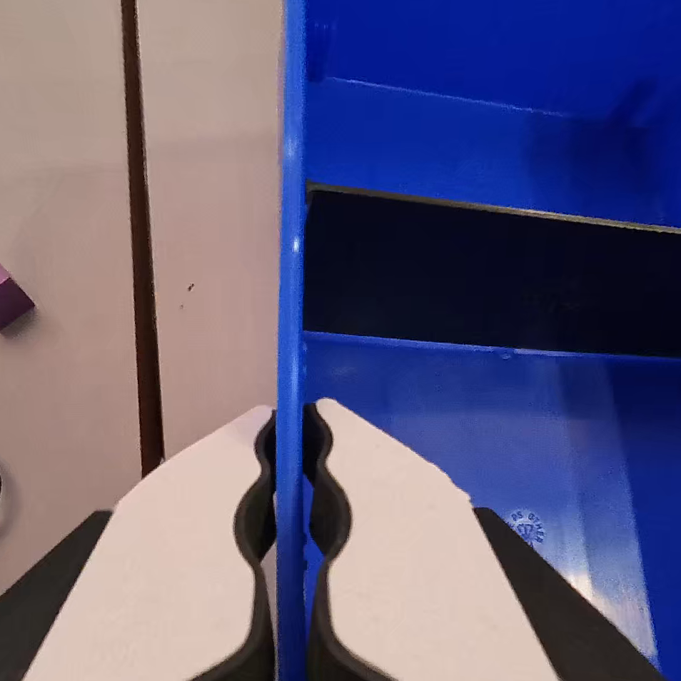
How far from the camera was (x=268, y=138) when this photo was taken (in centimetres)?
33.8

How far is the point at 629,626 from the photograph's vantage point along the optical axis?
0.20 meters

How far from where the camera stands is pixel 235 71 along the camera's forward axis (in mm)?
363

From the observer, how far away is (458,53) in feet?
0.96

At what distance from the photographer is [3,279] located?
280 mm

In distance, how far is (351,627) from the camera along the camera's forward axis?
6.8cm

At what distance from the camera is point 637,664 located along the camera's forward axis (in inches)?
2.58

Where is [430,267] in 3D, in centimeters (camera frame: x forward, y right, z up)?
(19.4, 2.7, 2.0)

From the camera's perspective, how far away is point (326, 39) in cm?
27.7

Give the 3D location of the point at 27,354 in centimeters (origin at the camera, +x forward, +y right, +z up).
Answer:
(28.7, -16.2, -0.9)

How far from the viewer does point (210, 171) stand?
1.077ft
